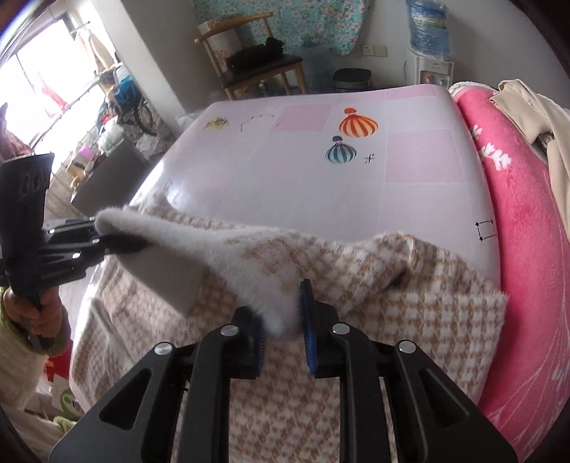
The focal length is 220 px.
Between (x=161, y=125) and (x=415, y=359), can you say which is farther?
(x=161, y=125)

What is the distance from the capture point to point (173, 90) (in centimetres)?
108.0

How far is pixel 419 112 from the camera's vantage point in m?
0.256

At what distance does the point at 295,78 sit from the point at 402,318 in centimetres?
154.3

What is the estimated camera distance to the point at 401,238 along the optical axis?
0.484 ft

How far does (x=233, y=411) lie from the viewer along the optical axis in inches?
4.96

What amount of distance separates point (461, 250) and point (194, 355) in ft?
0.695

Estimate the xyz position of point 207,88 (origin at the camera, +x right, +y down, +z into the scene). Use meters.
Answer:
(-0.556, -1.099, 1.270)

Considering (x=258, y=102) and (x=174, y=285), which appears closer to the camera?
(x=174, y=285)

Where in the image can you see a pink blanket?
[517,214]

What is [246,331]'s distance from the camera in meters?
0.081

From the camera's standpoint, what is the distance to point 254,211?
0.857 ft

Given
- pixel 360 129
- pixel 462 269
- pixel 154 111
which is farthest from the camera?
pixel 154 111

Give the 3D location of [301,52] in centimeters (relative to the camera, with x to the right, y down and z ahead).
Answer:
(12.3, -123.8, 107.5)

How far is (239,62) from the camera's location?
2.671ft

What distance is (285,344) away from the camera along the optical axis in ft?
0.485

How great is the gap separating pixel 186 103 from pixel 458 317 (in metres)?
1.654

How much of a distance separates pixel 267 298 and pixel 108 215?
139 millimetres
